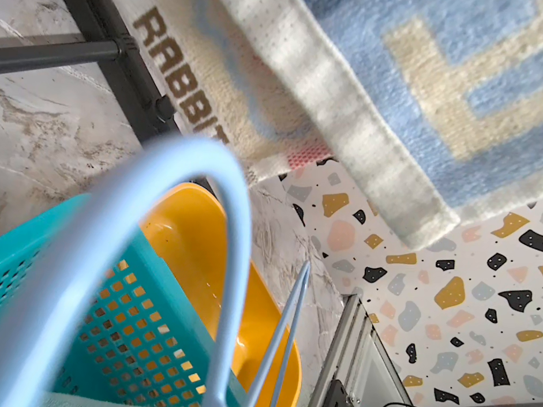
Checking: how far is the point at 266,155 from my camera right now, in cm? About 14.6 cm.
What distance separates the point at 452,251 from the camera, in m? Around 0.738 m.
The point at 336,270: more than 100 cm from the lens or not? no
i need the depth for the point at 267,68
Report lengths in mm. 131 mm.
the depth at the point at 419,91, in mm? Somewhere near 121 mm.
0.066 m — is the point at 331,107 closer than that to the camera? no
